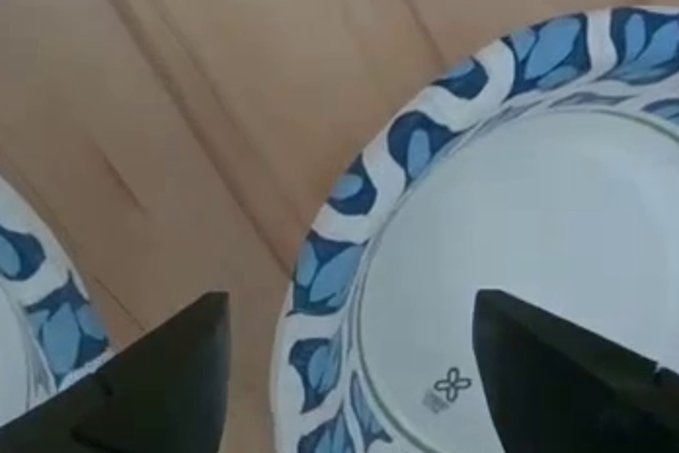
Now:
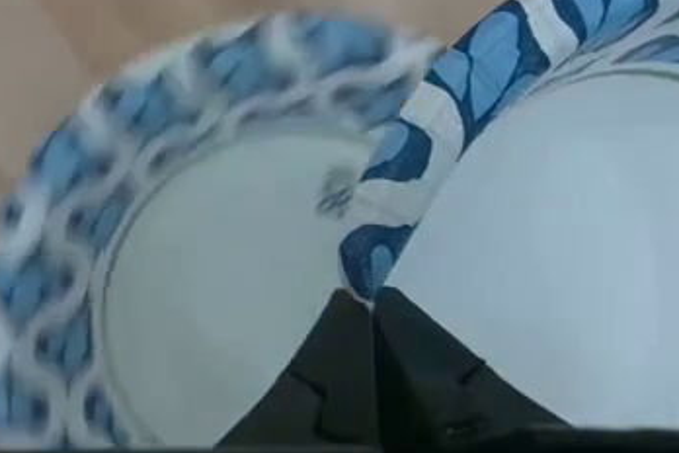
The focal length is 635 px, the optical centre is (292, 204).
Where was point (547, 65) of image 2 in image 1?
moved
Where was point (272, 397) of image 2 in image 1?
on the gripper
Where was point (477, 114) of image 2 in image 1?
moved
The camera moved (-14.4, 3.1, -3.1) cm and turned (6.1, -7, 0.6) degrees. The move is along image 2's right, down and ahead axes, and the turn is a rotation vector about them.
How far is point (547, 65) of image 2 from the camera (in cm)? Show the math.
In image 1: it moved, so can't triangulate
Depth by eye: about 10.7 cm
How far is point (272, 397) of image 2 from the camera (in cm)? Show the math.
In image 1: it moves with the camera, so can't triangulate
Depth by eye: about 6.8 cm
